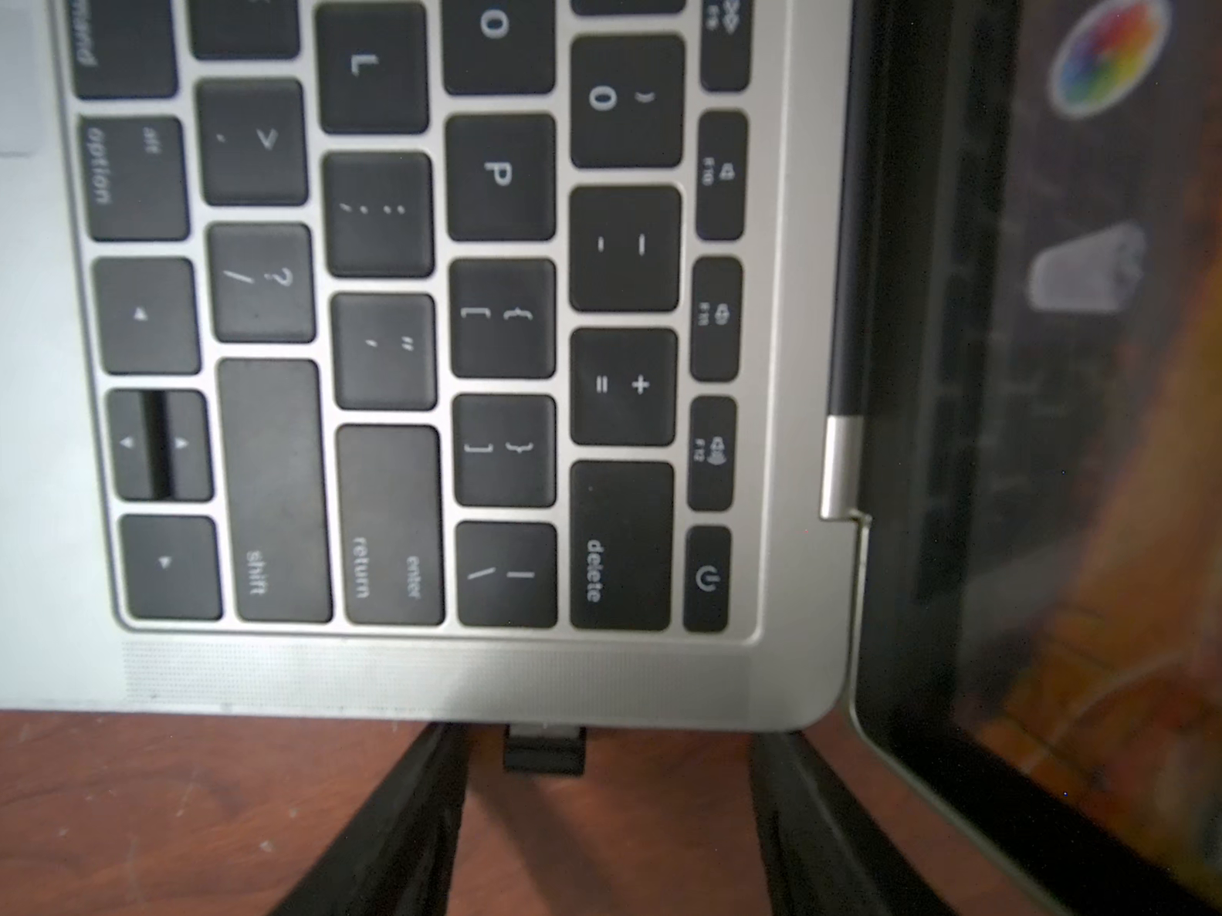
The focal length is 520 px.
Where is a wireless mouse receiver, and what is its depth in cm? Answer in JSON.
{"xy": [544, 748], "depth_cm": 8.8}
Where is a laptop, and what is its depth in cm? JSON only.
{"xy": [455, 673], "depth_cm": 8.2}
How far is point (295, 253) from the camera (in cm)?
7.4
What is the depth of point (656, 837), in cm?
10.0
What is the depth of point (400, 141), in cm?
7.1
